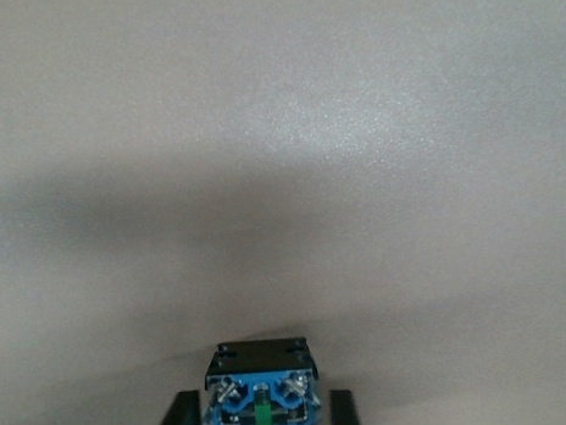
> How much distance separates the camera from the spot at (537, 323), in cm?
It's roughly 17cm from the lens.
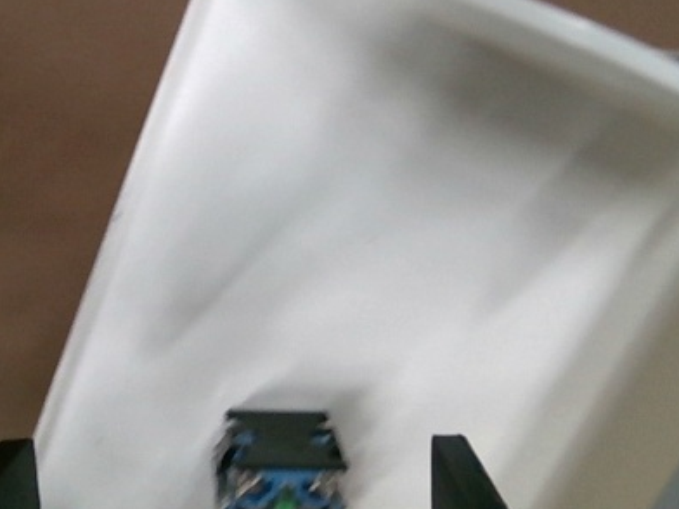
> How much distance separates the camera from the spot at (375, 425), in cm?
It's roughly 23cm from the lens.
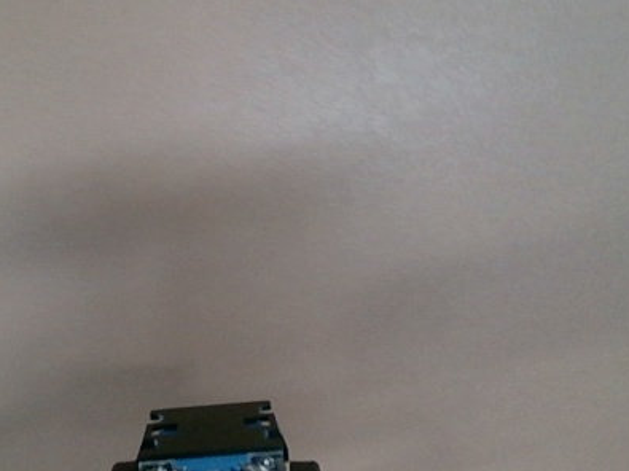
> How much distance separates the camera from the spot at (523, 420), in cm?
It's roughly 24cm from the lens.
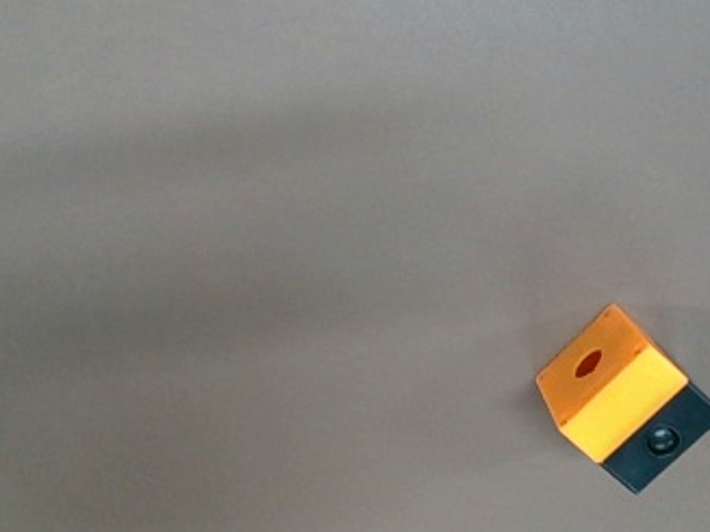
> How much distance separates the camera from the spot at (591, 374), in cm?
It's roughly 50cm from the lens.
